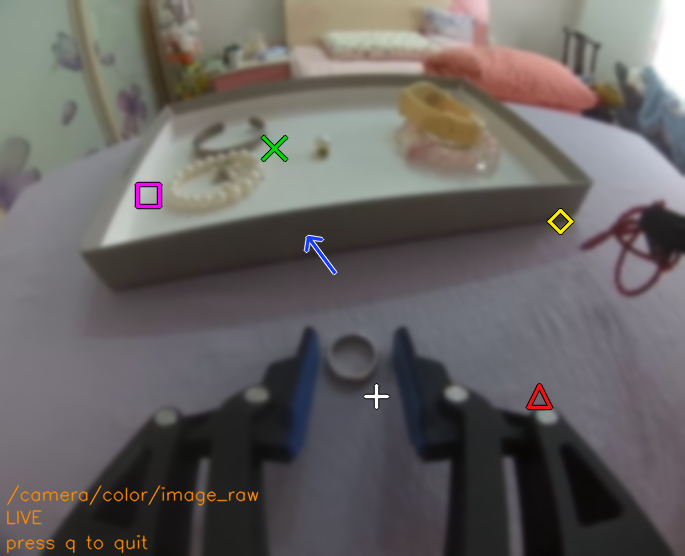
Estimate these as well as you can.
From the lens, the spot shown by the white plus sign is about 117 millimeters away.
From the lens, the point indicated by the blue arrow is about 146 millimeters away.
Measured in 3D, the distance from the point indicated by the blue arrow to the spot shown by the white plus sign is 79 millimeters.
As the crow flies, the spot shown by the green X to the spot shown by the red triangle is 245 millimeters.
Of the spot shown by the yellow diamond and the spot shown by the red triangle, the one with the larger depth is the spot shown by the yellow diamond.
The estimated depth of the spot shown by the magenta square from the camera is 198 millimeters.
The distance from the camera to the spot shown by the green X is 227 millimeters.
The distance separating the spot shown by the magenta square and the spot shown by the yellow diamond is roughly 313 millimeters.
